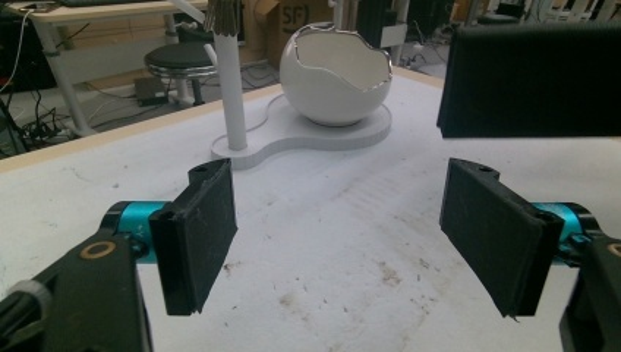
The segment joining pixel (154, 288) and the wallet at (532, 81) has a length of three hundred twenty millimetres.
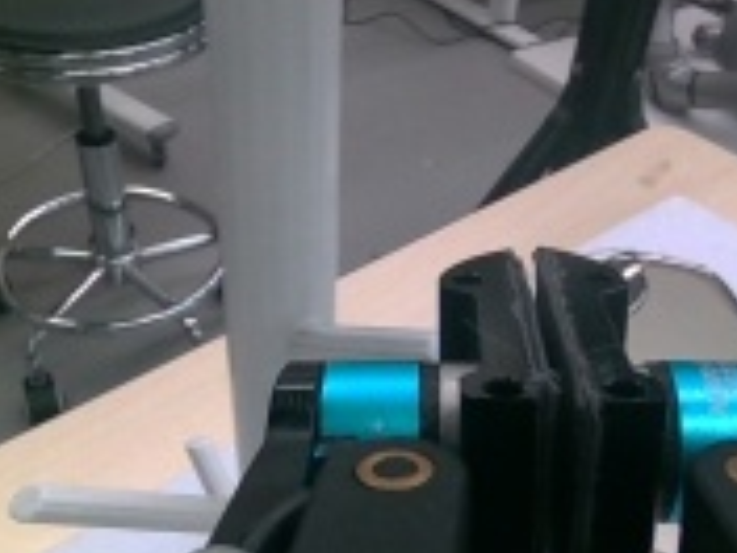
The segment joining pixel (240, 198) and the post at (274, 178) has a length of seven millimetres.
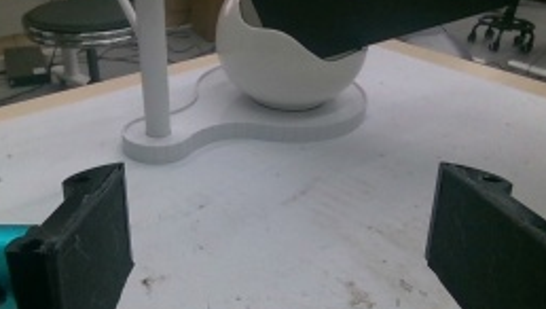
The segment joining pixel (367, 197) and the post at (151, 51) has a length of one hundred eighty-eight millimetres.
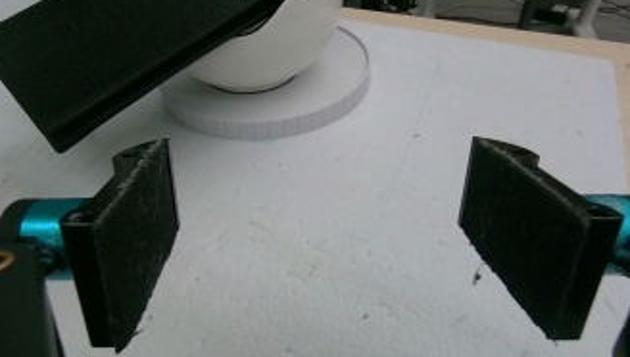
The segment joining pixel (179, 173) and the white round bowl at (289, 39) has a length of one hundred eight millimetres.
